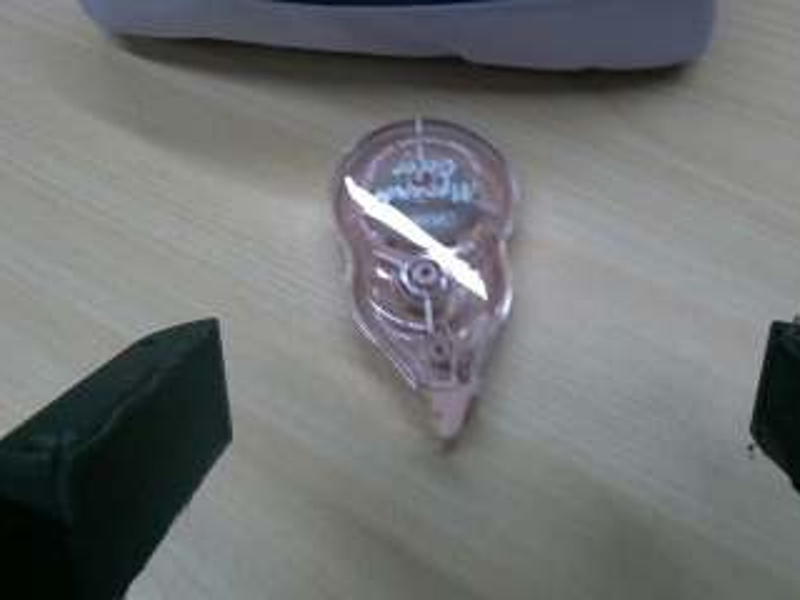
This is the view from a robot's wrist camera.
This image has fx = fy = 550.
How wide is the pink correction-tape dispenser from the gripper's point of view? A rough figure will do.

2 in

